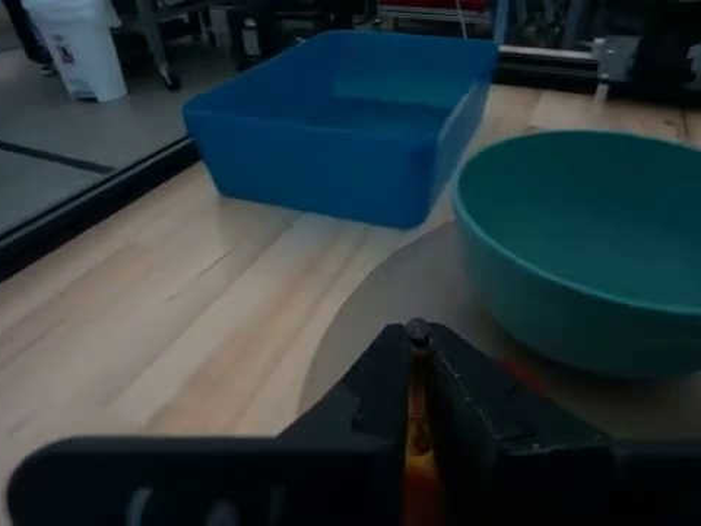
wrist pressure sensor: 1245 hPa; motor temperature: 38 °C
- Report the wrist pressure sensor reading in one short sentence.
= The wrist pressure sensor reads 1245 hPa.
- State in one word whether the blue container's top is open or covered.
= Open
- Which way should I jog the tool to line it up with the teal bowl located at (646, 249), left or right?
= right
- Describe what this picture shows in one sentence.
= A dark gripper reaches over a light wooden tabletop that holds a blue rectangular container and a teal bowl on a round, flat, greyish surface.
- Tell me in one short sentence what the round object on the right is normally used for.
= It is normally used for holding or serving food.
